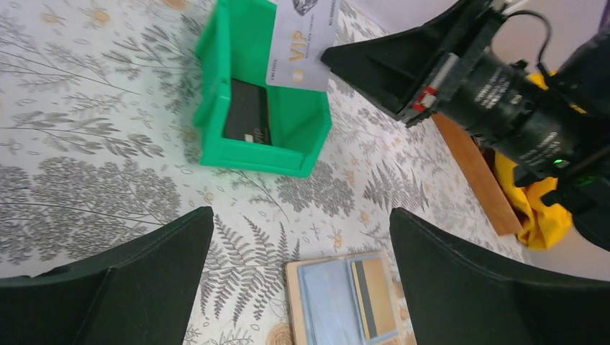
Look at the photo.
Q: How far in front of the tool tip does the greyish card at [306, 17] sit along the approach axis, ignoring sideways offset?
A: 18.9 cm
Q: Is the pointing axis of your fingers within 3 cm of the greyish card at [306, 17]? Reply YES or NO.
A: YES
